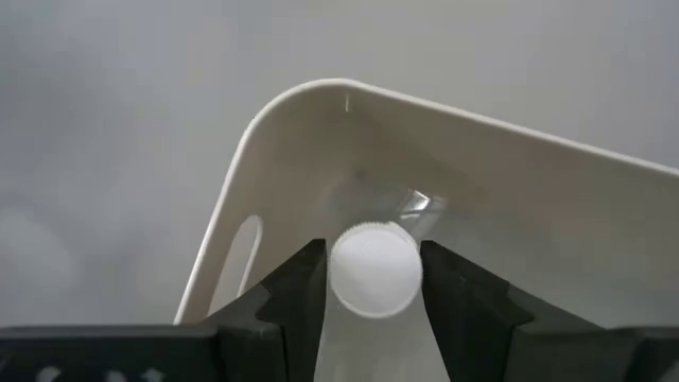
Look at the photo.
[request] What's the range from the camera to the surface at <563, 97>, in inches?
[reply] 7.6
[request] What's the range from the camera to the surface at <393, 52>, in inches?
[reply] 7.7
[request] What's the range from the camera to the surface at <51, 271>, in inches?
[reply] 7.3
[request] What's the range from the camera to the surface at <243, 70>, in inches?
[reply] 7.7
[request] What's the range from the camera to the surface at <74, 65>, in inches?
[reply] 7.7
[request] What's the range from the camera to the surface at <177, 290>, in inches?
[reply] 7.3
